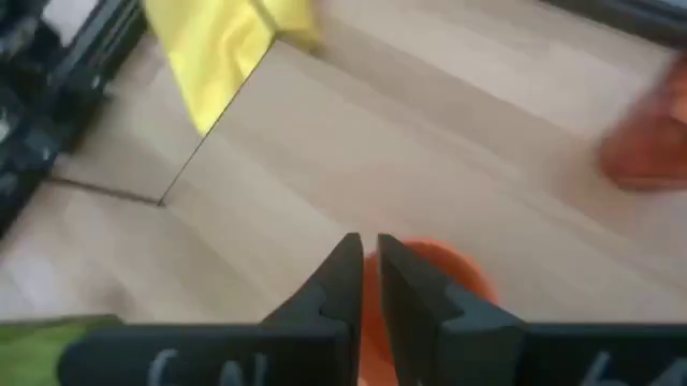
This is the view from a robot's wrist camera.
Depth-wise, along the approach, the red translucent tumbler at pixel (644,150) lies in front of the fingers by 124 mm.
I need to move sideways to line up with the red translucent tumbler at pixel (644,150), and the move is 186 mm to the right.
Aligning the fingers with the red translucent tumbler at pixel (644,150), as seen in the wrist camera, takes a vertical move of 3 mm up.
